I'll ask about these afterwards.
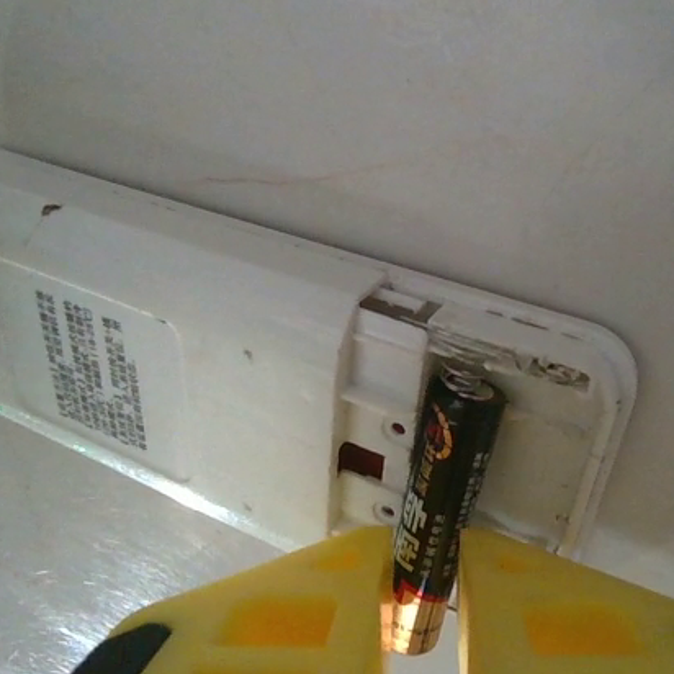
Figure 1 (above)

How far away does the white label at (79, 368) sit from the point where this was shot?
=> roughly 10.6 cm
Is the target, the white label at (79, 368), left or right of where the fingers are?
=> left
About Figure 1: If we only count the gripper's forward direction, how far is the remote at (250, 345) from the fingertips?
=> roughly 1.0 cm
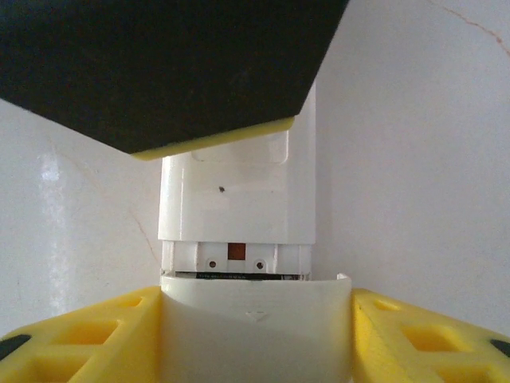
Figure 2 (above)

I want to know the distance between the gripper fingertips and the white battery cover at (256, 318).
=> roughly 1.3 cm
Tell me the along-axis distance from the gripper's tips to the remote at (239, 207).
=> roughly 1.8 cm
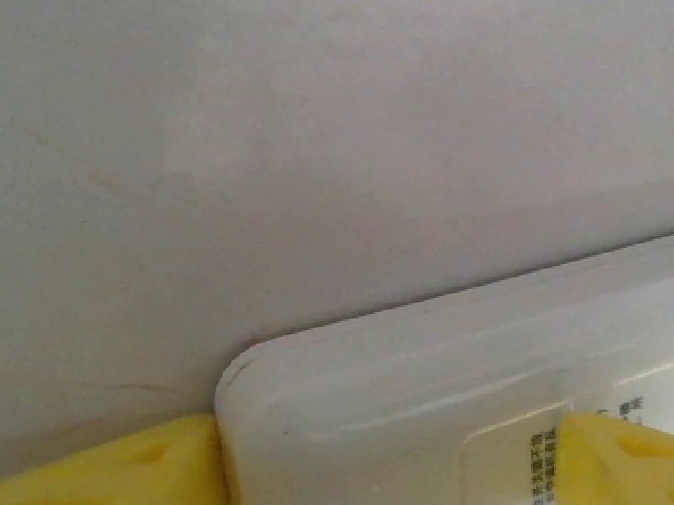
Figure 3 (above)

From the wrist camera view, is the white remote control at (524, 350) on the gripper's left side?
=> no
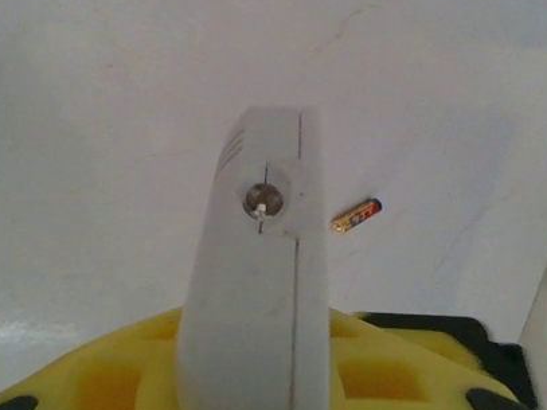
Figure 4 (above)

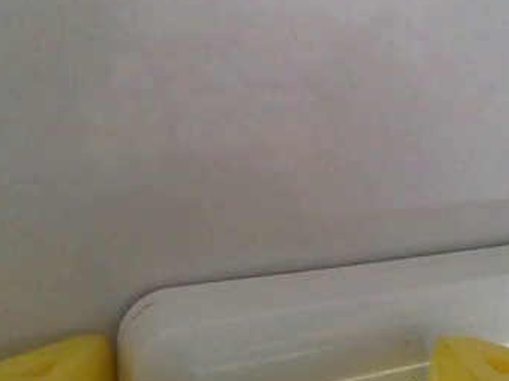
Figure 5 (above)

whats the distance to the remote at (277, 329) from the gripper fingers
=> roughly 0.9 cm
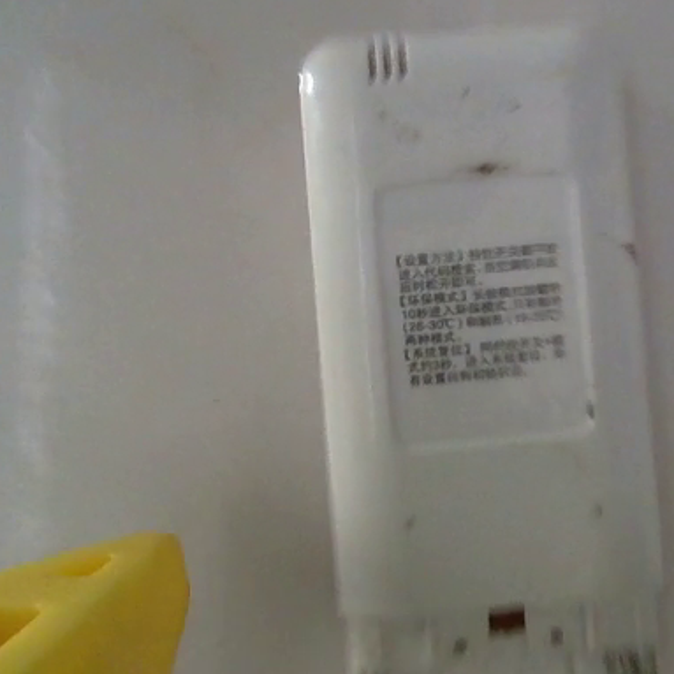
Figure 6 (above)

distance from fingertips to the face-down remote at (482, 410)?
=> roughly 2.6 cm
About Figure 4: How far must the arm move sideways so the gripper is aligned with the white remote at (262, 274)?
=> right 0.1 cm
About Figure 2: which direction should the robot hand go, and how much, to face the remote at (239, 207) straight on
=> left 0.6 cm, up 2.3 cm
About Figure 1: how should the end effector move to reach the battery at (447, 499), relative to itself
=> right 0.2 cm, up 1.4 cm, back 0.3 cm
